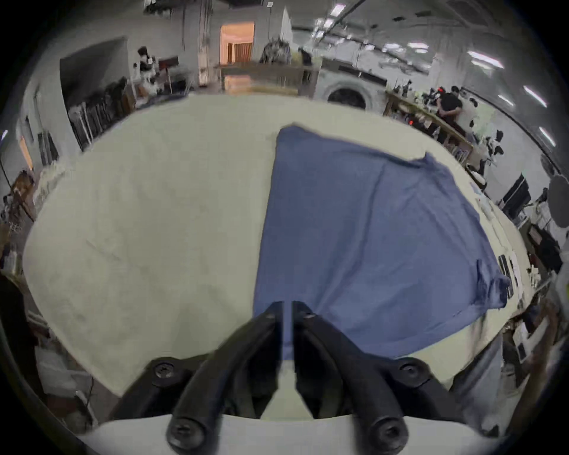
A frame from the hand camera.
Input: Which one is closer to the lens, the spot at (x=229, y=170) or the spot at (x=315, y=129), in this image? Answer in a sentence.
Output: Checking the spot at (x=229, y=170) against the spot at (x=315, y=129), the one with less depth is the spot at (x=229, y=170).
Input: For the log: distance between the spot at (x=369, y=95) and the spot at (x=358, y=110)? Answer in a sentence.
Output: The distance separating the spot at (x=369, y=95) and the spot at (x=358, y=110) is roughly 624 millimetres.
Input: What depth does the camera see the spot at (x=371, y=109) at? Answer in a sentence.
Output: Seen from the camera, the spot at (x=371, y=109) lies at a depth of 1127 millimetres.
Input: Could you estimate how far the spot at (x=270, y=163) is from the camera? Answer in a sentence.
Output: Along the camera's viewing axis, the spot at (x=270, y=163) is 298 millimetres out.
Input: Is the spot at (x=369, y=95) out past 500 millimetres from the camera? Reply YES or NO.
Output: YES
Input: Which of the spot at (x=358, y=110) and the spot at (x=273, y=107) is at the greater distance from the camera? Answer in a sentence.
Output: Ranking the spot at (x=358, y=110) and the spot at (x=273, y=107) by depth, the farther comes out as the spot at (x=358, y=110).
